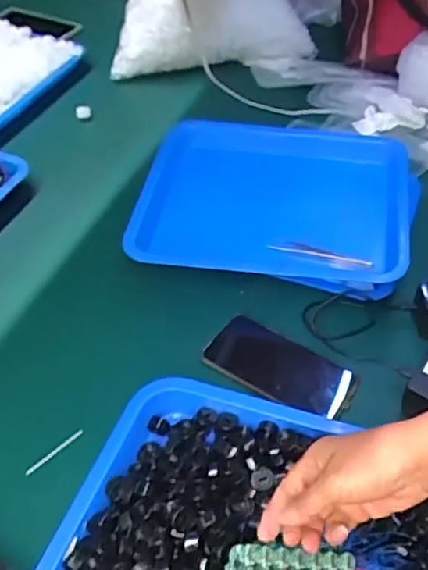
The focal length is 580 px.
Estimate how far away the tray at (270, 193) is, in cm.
71.7
